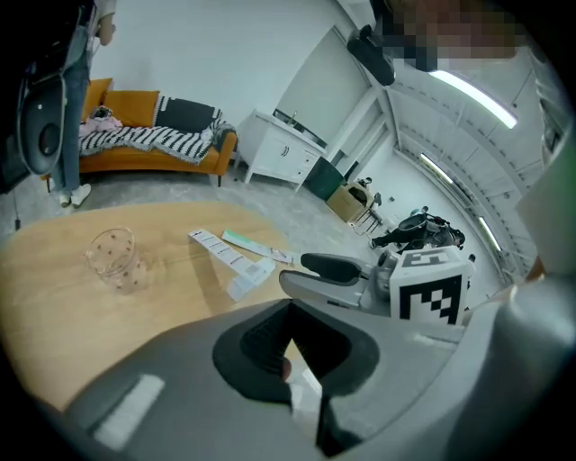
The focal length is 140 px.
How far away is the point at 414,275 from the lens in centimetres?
7.5

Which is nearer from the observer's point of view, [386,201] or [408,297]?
[408,297]

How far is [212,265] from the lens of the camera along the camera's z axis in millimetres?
283

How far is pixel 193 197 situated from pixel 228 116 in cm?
107.0

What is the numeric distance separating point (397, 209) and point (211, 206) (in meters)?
5.536

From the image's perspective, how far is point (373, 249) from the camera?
7.509 ft

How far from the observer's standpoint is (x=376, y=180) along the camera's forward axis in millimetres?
4363

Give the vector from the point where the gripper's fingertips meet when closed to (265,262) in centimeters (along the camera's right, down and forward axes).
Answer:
(-6.0, 1.1, 17.9)

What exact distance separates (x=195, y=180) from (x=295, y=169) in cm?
128.5

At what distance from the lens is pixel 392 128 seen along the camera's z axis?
2804mm

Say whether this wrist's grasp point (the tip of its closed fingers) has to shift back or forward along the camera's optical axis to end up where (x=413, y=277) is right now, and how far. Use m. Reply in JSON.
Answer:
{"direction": "back", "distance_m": 0.034}

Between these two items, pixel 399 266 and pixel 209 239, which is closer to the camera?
pixel 399 266

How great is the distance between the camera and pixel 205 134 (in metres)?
0.882

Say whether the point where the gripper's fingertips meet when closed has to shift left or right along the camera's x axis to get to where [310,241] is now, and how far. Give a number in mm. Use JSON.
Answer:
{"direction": "right", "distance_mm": 210}

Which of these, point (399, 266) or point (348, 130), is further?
point (348, 130)

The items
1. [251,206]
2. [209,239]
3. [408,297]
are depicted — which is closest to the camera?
[408,297]

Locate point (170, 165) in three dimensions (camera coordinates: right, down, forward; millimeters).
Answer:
(-896, -507, 764)

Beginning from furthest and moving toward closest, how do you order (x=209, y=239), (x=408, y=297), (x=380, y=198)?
(x=380, y=198) → (x=209, y=239) → (x=408, y=297)

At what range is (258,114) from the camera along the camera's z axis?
1.254 m

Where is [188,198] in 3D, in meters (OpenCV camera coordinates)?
(-0.818, -0.276, 0.934)

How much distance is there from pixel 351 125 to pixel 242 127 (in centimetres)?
220.7

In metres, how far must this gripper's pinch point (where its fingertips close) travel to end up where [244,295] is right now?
0.214

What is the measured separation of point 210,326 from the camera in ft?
0.213

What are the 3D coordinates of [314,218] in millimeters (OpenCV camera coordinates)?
(338, -198, 1852)

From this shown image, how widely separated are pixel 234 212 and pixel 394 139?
542.2 cm

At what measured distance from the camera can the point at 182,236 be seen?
28.1 cm

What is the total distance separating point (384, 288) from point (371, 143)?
4678mm
